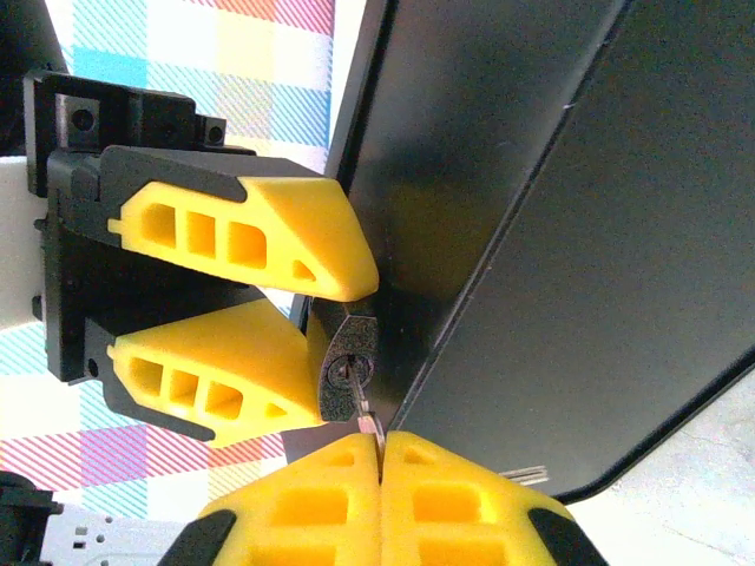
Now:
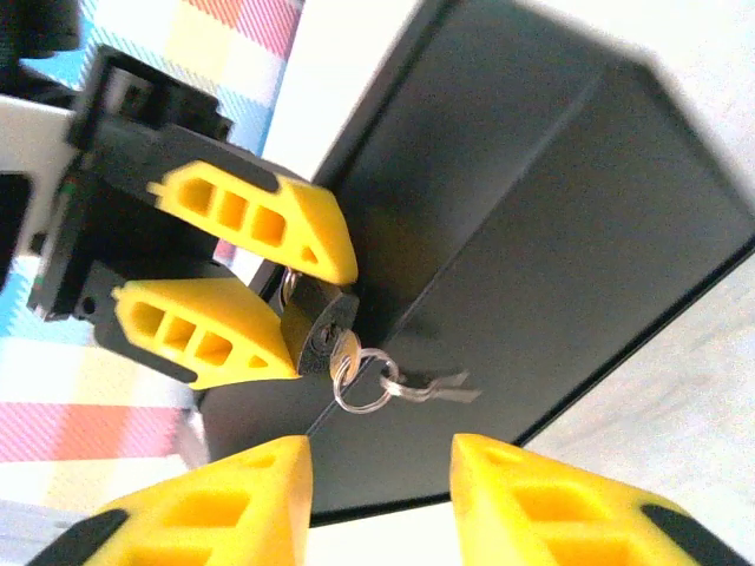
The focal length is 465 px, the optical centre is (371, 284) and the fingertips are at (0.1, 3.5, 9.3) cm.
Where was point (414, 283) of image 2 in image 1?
[459, 279]
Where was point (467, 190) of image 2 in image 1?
[514, 131]
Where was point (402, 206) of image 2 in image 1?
[436, 174]
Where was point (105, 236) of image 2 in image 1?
[97, 284]
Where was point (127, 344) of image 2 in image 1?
[136, 406]
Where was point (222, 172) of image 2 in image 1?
[179, 190]
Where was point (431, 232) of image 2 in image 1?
[474, 199]
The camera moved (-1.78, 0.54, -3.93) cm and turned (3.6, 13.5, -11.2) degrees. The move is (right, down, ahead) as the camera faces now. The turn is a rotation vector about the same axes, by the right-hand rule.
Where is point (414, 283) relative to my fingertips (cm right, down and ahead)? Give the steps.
Same point in image 1: (459, 279)
Lens distortion: small
Corrected for the turn = (459, 279) rotated by (-3.6, -13.5, 11.2) degrees = (346, 314)
Disparity in x = 346 - 414 = -68 px
Pixels from centre = 346 - 371 = -25 px
Depth = (focal length * move right - pixels from centre * move ahead) / disparity = (465 * (-1.78) - (-25) * (-3.93)) / (-68) = (-827.7 - 98.25) / (-68) = -925.95 / (-68) = 13.6 cm
Right of the camera = (x - centre x) * depth / focal length = (414 - 371) * 13.6 / 465 = 1.3 cm
Down from the camera = (y - centre y) * depth / focal length = (283 - 284) * 13.6 / 465 = 0.0 cm
Offset = (right, down, depth) - fingertips = (1.3, 0.0, 13.6) - (0.1, 3.5, 9.3) = (1.2, -3.5, 4.3) cm
Would closing now pinch that exact spot? no
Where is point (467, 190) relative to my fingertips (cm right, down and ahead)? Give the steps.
Same point in image 1: (514, 131)
Lens distortion: small
Corrected for the turn = (514, 131) rotated by (-3.6, -13.5, 11.2) degrees = (422, 187)
Disparity in x = 422 - 467 = -45 px
Pixels from centre = 422 - 371 = 51 px
Depth = (focal length * move right - pixels from centre * move ahead) / disparity = (465 * (-1.78) - 51 * (-3.93)) / (-45) = (-827.7 - (-200.43)) / (-45) = -627.27 / (-45) = 13.9 cm
Right of the camera = (x - centre x) * depth / focal length = (467 - 371) * 13.9 / 465 = 2.9 cm
Down from the camera = (y - centre y) * depth / focal length = (190 - 284) * 13.9 / 465 = -2.8 cm
Offset = (right, down, depth) - fingertips = (2.9, -2.8, 13.9) - (0.1, 3.5, 9.3) = (2.8, -6.3, 4.6) cm
Would closing now pinch that exact spot? no
